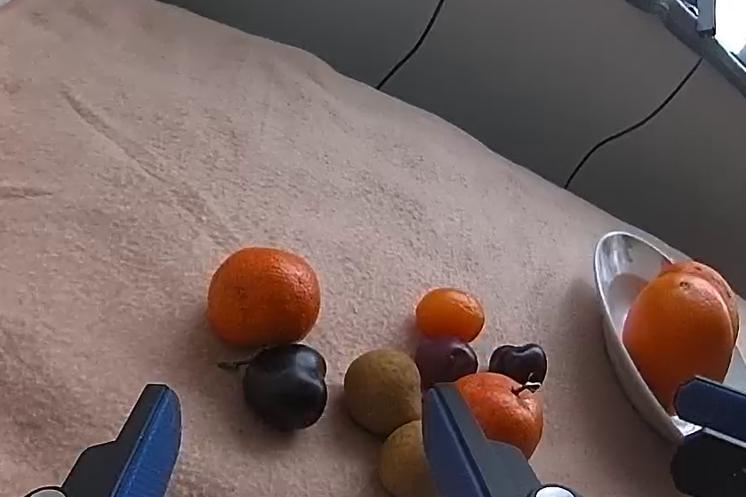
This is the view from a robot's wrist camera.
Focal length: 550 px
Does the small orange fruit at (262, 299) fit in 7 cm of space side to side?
yes
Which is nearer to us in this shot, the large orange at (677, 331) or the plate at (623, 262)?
the large orange
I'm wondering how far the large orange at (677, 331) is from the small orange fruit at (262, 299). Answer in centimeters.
20.1 cm
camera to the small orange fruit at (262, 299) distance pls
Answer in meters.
0.166 m
